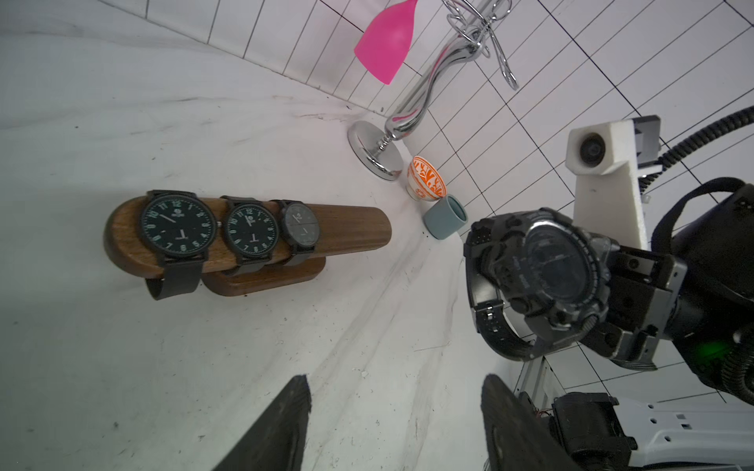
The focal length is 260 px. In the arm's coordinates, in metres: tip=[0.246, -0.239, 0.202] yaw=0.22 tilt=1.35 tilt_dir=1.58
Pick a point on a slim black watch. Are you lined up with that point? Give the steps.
Slim black watch: pixel (299, 224)
Where the gripper would land if lowered vertically: (223, 457)
Error right in the picture ≈ -0.025 m (measured parallel to the ground, though from here the point appears right of the landing spot)
Error up in the picture ≈ 0.138 m
Picture right, in the arm's axes = (cos(yaw), sin(yaw)) = (cos(0.22), sin(0.22)) = (0.976, 0.218)
Picture up, in the arm's axes = (-sin(yaw), cos(yaw)) = (-0.218, 0.976)
Move = error right · picture right + error up · picture up = -0.025 · (0.976, 0.218) + 0.138 · (-0.218, 0.976) = (-0.054, 0.129) m
Target = tip + move = (0.246, -0.239) + (-0.054, 0.129) = (0.192, -0.110) m
Distance to move = √((-0.054)² + 0.129²) = 0.140 m
Lined up (within 0.02 m)? 0.140 ≥ 0.02, so no
